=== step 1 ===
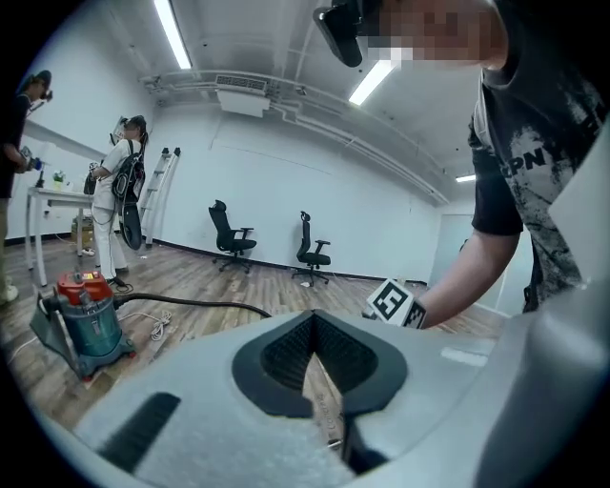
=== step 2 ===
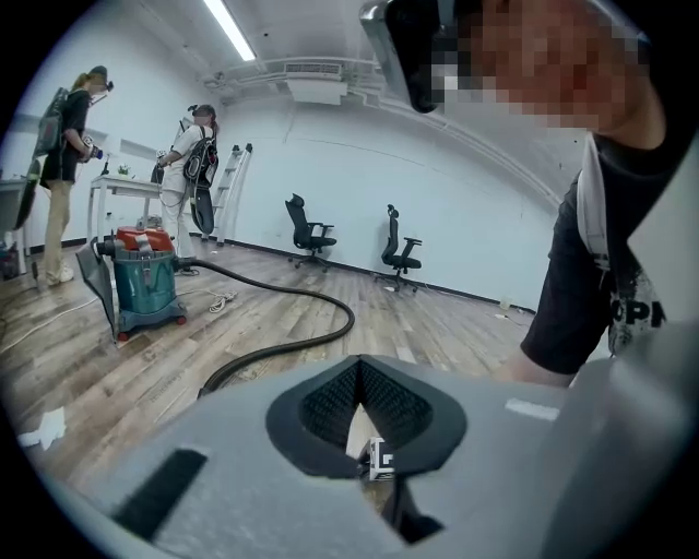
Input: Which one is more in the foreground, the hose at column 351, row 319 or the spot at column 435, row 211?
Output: The hose at column 351, row 319 is closer.
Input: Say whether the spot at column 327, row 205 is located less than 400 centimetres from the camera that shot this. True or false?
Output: true
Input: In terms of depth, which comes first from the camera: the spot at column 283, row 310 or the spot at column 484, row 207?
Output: Closer: the spot at column 283, row 310
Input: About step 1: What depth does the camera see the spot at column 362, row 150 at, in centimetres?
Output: 260 centimetres from the camera.
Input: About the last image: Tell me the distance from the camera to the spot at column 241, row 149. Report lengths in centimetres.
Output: 233 centimetres.
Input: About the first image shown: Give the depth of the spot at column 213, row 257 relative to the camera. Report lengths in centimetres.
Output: 240 centimetres or so.
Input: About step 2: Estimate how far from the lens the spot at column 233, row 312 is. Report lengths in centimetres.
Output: The depth is 82 centimetres.
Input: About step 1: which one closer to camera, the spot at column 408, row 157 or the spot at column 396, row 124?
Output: The spot at column 396, row 124, it seems.
